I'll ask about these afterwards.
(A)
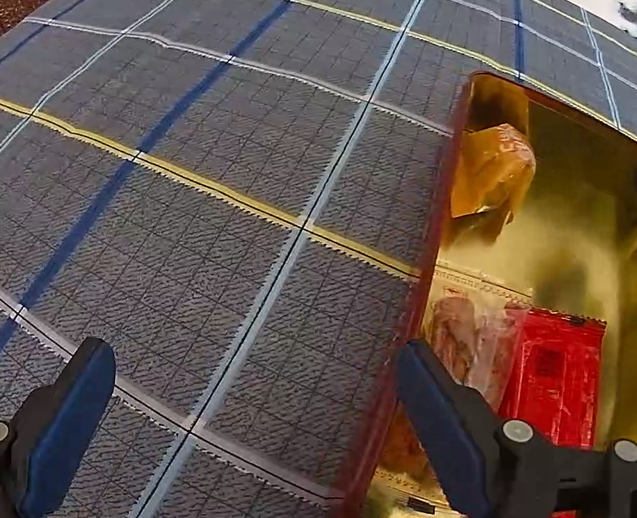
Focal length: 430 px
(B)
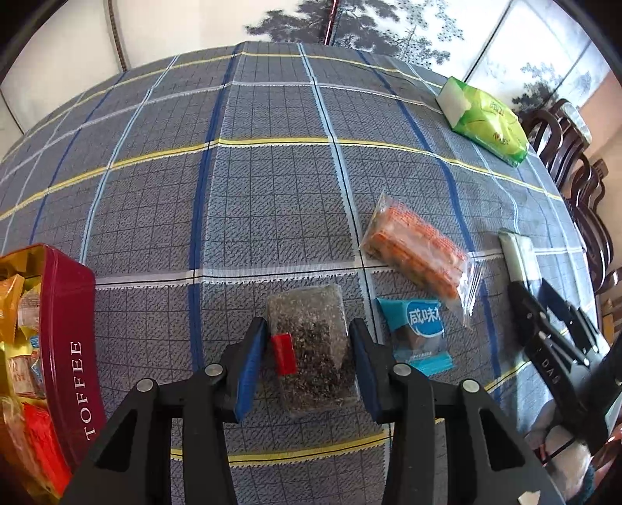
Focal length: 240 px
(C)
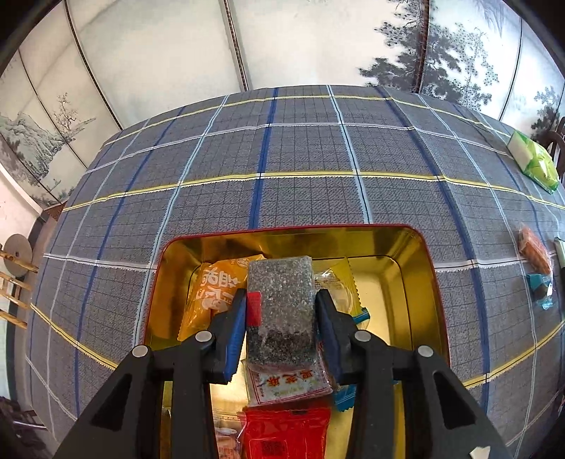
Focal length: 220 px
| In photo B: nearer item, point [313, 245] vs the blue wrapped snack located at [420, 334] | blue wrapped snack located at [420, 334] |
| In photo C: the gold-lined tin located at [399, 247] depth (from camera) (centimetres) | 14 |
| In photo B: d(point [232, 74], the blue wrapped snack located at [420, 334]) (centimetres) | 33 |
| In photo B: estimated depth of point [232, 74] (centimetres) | 21 |
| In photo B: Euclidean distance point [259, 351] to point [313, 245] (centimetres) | 7 |
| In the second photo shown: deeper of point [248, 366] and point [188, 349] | point [188, 349] |
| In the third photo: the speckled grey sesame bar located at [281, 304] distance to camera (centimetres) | 11 |
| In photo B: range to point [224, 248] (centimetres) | 14 |
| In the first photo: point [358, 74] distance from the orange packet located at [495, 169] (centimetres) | 13 |
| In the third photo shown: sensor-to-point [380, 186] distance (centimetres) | 20 |
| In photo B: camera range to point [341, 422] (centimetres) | 11 |
